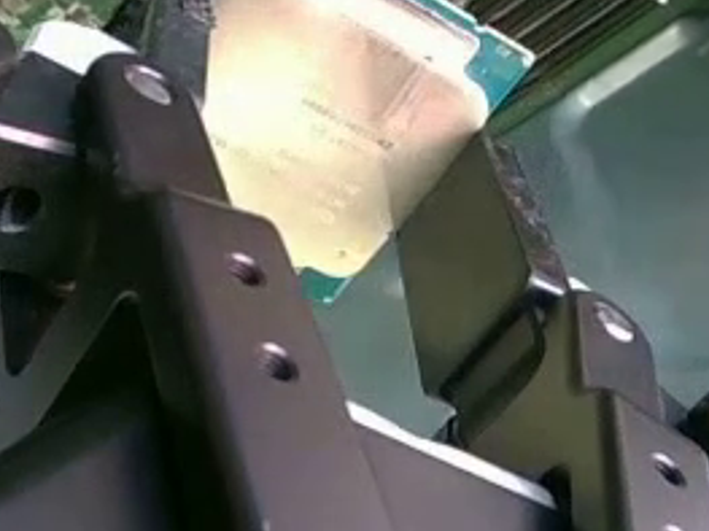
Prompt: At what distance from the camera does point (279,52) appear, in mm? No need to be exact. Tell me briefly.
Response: 145 mm, roughly.

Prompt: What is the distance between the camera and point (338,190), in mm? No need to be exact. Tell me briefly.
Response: I'd estimate 159 mm.

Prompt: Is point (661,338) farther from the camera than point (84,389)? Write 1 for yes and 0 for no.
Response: 1

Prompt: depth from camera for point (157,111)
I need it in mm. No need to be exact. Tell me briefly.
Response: Depth: 107 mm.

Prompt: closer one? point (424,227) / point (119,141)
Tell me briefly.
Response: I'd say point (119,141).

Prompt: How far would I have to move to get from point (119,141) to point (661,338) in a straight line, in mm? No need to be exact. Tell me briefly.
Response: roughly 197 mm

